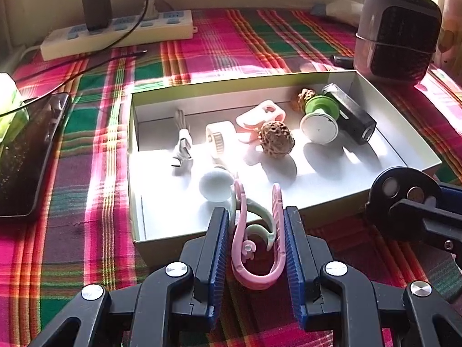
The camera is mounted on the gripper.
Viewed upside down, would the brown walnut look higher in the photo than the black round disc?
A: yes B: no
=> B
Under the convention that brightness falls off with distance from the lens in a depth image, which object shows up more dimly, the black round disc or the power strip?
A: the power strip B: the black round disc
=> A
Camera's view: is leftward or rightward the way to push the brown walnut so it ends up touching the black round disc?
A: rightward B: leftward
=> A
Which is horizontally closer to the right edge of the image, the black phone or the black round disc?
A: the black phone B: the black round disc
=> B
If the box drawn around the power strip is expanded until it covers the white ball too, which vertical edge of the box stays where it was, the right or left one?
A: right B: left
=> B
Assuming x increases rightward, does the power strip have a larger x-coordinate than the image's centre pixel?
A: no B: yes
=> A
